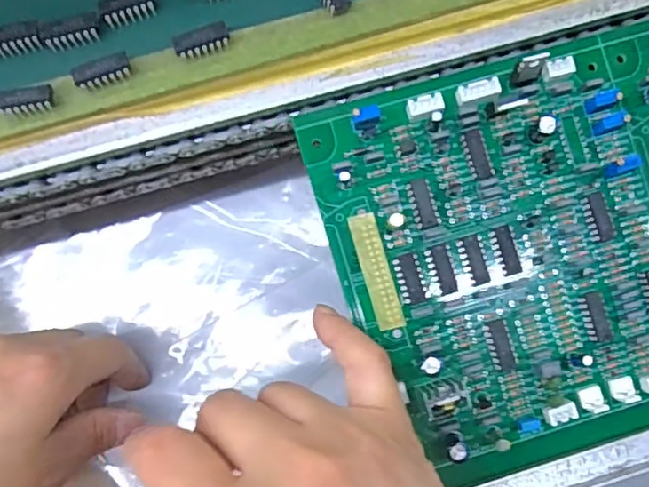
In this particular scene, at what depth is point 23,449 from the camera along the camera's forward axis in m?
0.211

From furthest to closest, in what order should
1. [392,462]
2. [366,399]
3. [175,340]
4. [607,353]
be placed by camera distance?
[175,340]
[607,353]
[366,399]
[392,462]

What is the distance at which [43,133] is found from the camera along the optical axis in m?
0.214

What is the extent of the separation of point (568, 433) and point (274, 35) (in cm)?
17.8

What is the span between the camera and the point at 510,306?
213 mm

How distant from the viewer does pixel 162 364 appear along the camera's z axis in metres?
0.312

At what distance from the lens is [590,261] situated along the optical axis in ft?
0.704

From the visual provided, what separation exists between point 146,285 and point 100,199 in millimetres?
70

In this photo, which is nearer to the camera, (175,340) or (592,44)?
(592,44)

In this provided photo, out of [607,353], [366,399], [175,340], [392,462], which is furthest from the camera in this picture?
[175,340]

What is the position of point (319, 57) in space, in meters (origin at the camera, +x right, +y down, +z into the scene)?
(-0.001, -0.066, 0.215)

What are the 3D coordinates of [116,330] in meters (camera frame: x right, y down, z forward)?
(-0.107, 0.046, 0.310)

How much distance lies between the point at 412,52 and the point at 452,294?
9.1cm

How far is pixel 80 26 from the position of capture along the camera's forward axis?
21.2cm

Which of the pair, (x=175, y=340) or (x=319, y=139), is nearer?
(x=319, y=139)

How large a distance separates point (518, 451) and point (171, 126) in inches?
6.86

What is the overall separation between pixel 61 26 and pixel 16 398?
0.425ft

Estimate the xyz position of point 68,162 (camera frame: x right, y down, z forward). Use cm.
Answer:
(-9.2, -2.9, 22.2)

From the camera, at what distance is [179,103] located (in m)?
0.217

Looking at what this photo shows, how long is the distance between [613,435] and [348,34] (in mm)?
173

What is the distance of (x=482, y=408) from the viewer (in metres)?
0.206

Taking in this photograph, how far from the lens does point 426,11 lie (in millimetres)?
212

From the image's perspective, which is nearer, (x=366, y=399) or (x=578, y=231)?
(x=366, y=399)
